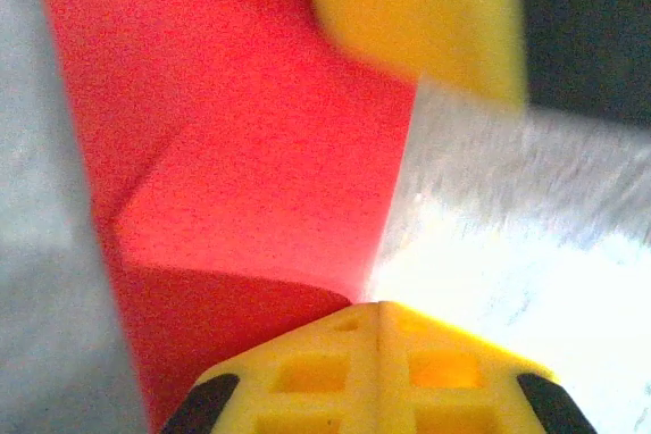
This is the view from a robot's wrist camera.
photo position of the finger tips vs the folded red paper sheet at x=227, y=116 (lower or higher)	lower
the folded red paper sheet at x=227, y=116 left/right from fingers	0.024 metres to the left
